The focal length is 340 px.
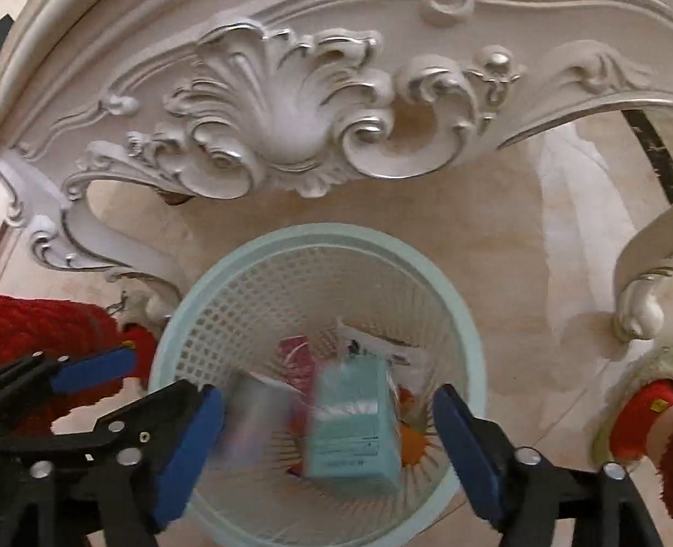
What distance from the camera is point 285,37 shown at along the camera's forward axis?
0.402 feet

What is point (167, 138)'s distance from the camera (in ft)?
0.620

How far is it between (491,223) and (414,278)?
0.321 m

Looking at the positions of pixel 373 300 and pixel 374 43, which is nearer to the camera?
pixel 374 43

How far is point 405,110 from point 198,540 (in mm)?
591

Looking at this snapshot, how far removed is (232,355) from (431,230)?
1.131 ft

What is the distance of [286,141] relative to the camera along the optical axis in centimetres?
17.7

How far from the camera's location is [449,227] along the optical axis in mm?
492

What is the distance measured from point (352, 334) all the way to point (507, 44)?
0.931 ft

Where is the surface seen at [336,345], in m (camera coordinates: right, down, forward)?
(0.000, 0.079, 0.362)

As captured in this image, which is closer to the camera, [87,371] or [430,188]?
[87,371]

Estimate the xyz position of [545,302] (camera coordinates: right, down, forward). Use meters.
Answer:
(0.286, 0.034, 0.393)

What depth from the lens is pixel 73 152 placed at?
21.9cm

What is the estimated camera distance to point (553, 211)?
0.452m

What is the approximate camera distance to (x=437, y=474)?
161 millimetres

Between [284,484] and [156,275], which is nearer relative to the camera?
[284,484]

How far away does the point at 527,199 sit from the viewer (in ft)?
1.561

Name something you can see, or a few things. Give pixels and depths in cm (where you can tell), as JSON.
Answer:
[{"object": "pale green mesh wastebasket", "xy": [466, 358]}, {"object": "blurred teal box", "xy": [356, 428]}, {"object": "carved white table apron", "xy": [279, 122], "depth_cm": 16.6}]
